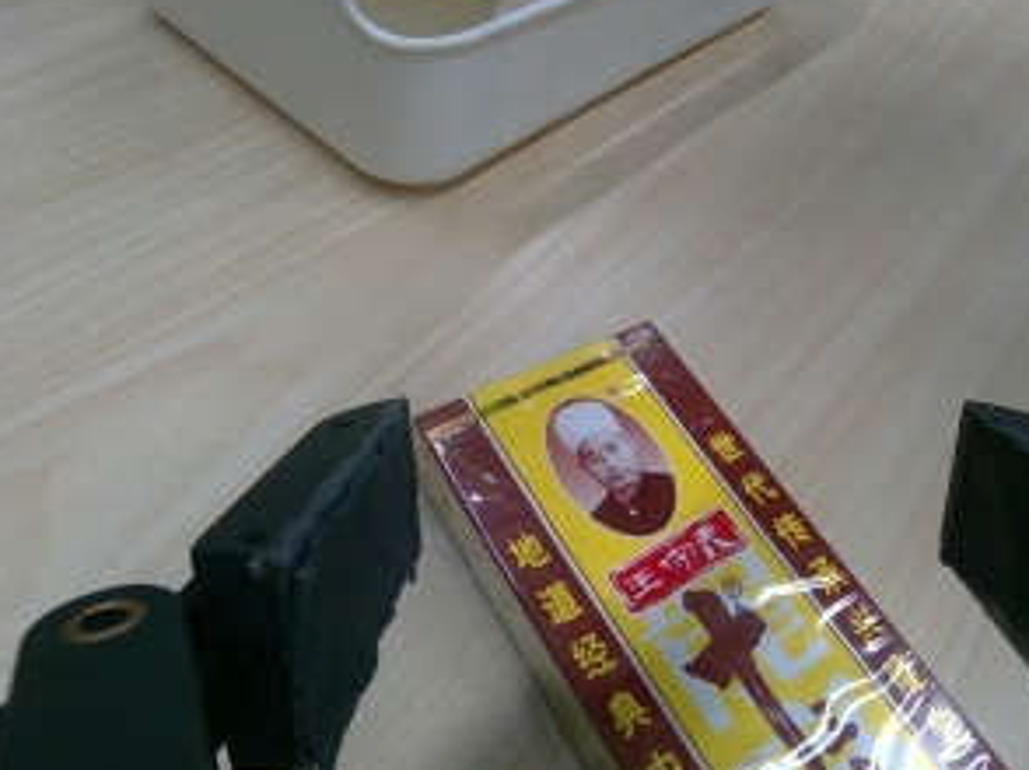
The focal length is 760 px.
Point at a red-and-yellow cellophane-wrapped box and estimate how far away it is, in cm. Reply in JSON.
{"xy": [743, 691], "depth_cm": 13.1}
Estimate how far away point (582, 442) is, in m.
0.153
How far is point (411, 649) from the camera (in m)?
0.148
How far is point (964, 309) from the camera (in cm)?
23.6
